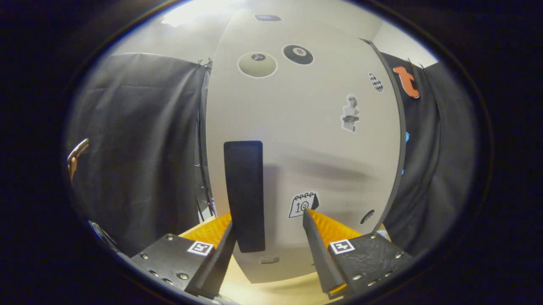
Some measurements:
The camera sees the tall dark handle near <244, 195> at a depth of 107 mm.
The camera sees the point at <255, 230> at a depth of 114 mm.
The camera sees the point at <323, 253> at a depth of 66 mm.
